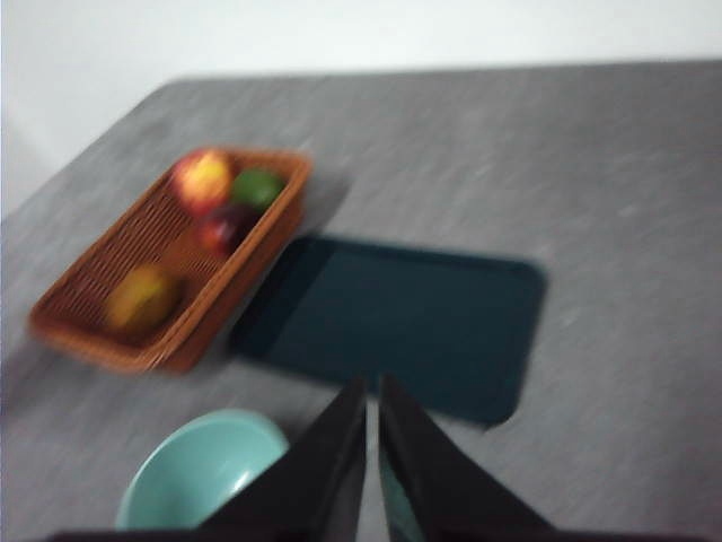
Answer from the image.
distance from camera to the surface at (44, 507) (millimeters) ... 418
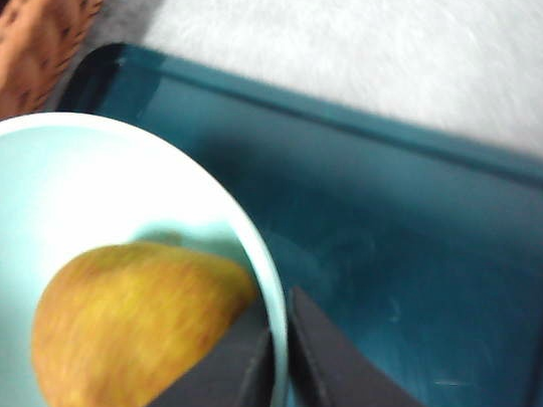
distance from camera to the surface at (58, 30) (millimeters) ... 226
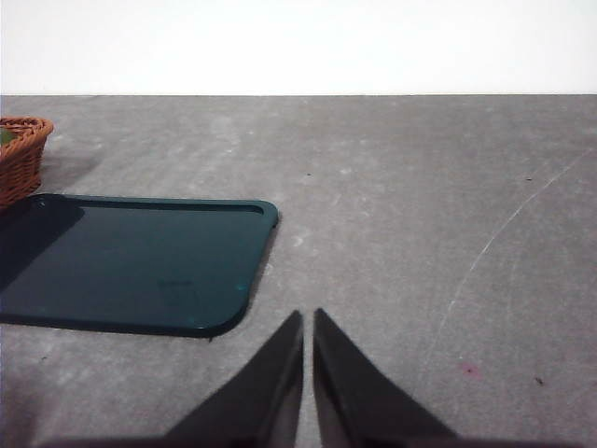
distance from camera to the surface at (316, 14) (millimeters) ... 636
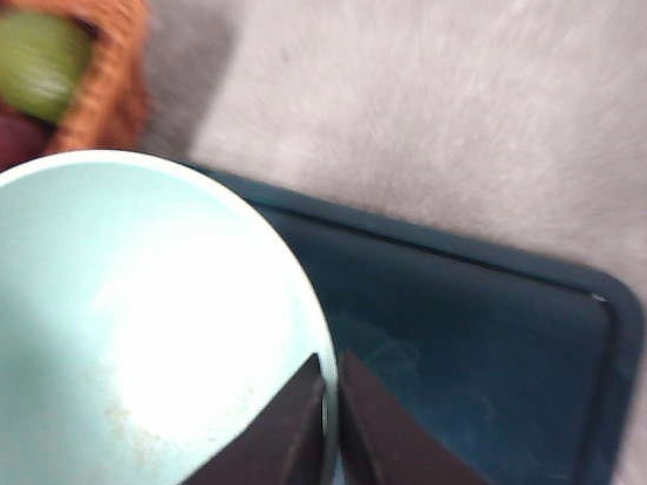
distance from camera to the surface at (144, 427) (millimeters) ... 168
